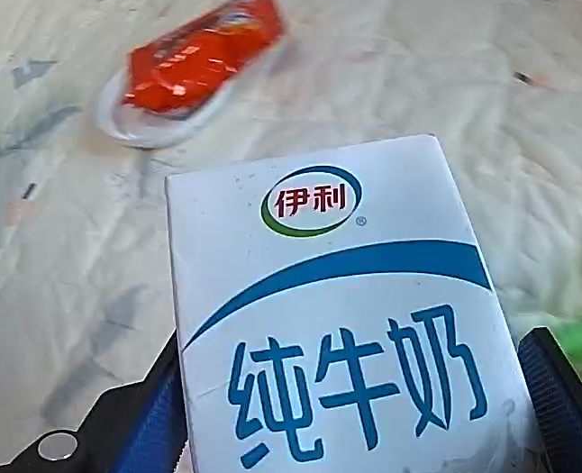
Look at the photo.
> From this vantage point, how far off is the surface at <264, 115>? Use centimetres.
~32.9 centimetres
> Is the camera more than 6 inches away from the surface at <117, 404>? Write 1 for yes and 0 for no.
0
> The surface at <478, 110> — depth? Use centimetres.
~29.0 centimetres
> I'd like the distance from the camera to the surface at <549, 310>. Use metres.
~0.259 metres
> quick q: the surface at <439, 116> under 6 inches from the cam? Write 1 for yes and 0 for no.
0
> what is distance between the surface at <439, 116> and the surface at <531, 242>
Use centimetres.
~9.2 centimetres
